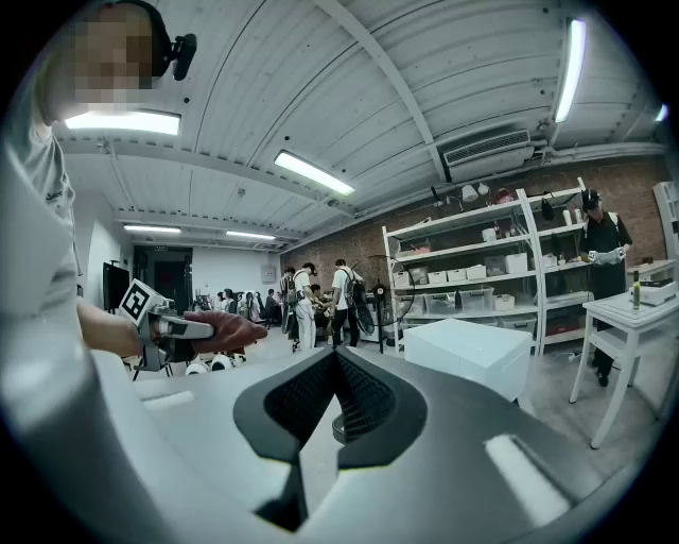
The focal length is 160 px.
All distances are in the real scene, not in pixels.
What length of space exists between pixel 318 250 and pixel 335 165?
8.924 ft

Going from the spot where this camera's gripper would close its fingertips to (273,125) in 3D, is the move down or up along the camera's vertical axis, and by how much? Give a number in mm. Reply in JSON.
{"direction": "up", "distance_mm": 1625}

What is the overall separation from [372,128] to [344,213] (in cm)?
200.3

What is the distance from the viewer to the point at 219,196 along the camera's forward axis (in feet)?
7.786

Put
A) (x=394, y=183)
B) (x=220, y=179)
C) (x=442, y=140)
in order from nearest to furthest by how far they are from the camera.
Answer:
(x=442, y=140) → (x=220, y=179) → (x=394, y=183)

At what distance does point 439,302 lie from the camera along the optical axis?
1920 mm

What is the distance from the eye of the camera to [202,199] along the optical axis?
2.317 metres

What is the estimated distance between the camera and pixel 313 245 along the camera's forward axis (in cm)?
481.1

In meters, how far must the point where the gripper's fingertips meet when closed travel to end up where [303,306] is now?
2.594

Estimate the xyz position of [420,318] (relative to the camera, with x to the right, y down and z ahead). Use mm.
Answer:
(1153, 709, 2074)

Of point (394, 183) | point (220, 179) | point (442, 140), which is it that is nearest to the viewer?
point (442, 140)

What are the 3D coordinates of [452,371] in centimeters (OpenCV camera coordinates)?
(36.3, 33.1, 39.7)

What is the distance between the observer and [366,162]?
84.30 inches

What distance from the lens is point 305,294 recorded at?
2446mm

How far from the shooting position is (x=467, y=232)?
7.086ft

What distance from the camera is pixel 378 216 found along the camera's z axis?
3.353m

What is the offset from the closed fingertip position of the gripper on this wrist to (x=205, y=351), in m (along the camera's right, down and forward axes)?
(-0.241, 0.100, 0.117)

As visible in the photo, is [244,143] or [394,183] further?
[394,183]

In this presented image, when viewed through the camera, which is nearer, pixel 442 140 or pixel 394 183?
pixel 442 140

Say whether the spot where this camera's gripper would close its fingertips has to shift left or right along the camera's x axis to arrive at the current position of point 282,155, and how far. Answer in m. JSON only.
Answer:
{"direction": "left", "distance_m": 0.588}

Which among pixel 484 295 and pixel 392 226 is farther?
pixel 392 226

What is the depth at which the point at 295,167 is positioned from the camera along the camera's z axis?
1.631m

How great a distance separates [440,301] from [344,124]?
2.495 metres

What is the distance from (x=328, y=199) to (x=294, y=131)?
1.304 m

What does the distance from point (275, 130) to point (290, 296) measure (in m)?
2.332

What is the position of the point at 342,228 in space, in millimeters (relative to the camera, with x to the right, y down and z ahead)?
(68, -1014, 4042)

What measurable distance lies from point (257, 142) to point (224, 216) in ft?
7.599
